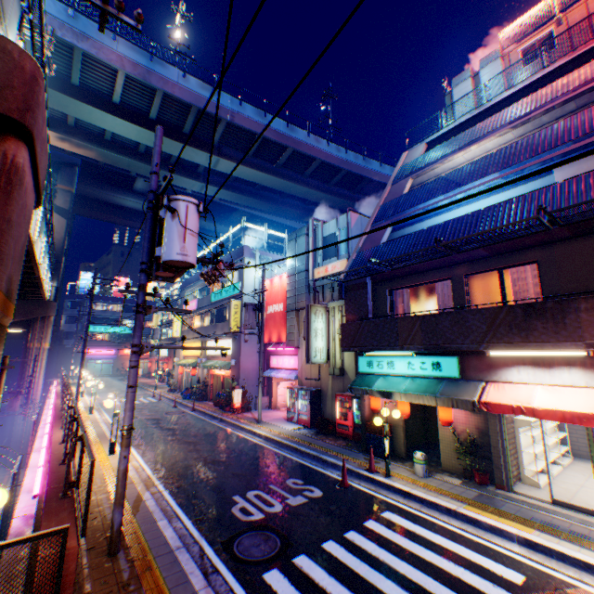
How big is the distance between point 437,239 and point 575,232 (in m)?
3.42

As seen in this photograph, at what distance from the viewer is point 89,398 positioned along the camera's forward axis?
2744 cm

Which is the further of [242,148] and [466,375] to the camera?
[242,148]

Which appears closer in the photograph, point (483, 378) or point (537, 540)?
point (537, 540)

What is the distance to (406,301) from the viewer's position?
12.6 metres

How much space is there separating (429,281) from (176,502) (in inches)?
445

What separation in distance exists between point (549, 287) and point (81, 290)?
236 ft

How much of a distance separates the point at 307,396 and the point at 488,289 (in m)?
11.0

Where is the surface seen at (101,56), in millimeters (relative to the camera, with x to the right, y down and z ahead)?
(-13865, -17093, 21078)

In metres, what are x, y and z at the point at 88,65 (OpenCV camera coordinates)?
(-15.31, -17.02, 21.83)

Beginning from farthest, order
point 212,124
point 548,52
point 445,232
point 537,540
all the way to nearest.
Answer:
point 212,124, point 548,52, point 445,232, point 537,540

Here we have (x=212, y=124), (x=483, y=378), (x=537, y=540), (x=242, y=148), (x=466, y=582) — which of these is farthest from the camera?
(x=242, y=148)

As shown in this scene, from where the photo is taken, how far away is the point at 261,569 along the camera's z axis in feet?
19.5

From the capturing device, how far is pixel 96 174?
36.9m

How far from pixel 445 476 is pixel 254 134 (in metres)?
29.8

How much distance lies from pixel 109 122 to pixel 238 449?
27621 millimetres

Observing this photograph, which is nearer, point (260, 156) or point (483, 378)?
point (483, 378)

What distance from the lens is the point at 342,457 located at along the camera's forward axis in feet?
39.2

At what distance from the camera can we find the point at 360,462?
446 inches

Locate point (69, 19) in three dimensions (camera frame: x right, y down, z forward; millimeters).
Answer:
(-15404, -18729, 20078)

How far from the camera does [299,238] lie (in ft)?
67.6

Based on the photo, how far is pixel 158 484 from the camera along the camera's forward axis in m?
9.86

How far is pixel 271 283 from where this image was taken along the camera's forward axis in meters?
23.2
